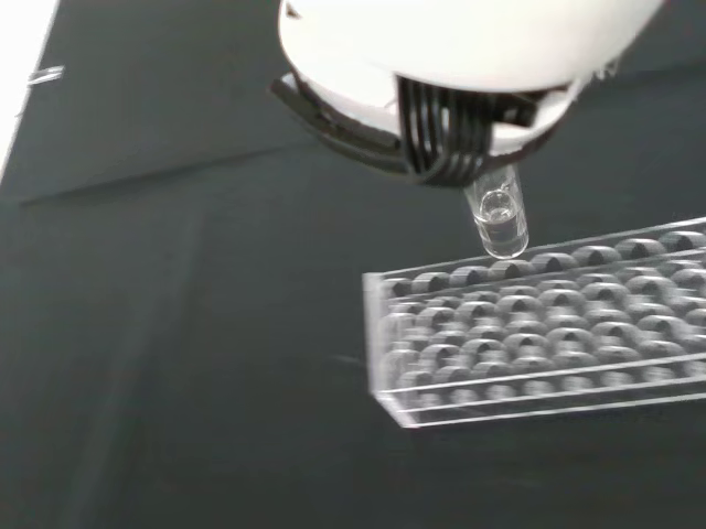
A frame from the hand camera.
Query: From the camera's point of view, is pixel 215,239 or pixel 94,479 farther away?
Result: pixel 215,239
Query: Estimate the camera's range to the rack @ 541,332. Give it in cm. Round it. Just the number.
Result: 45
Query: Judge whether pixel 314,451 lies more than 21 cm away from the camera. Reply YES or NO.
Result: YES.
